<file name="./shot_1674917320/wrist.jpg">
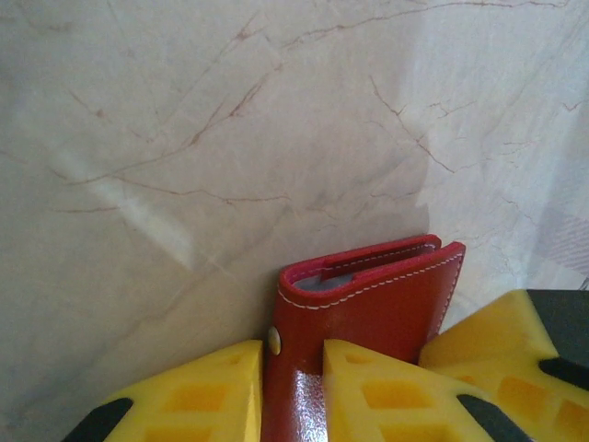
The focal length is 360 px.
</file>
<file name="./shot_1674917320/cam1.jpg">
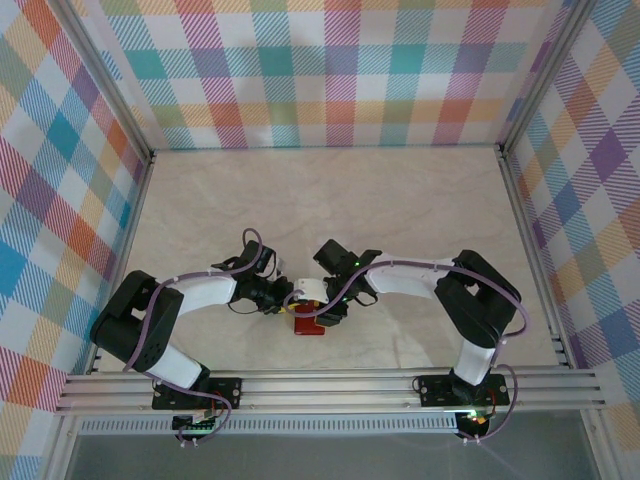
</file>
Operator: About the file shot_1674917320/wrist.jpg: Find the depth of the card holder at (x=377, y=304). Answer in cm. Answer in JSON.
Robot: {"estimate_cm": 9.7}
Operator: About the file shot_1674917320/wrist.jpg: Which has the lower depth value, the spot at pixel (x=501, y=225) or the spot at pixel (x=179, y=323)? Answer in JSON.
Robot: {"estimate": "spot at pixel (x=179, y=323)"}
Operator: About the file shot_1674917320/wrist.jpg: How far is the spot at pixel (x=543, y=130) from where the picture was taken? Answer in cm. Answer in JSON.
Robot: {"estimate_cm": 16.6}
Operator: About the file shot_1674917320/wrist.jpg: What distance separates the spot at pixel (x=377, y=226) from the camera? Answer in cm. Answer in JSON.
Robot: {"estimate_cm": 10.8}
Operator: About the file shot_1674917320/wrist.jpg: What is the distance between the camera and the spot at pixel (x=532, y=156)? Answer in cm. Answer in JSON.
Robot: {"estimate_cm": 17.1}
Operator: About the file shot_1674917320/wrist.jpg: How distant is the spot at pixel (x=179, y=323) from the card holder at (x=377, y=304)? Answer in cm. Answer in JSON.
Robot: {"estimate_cm": 5.2}
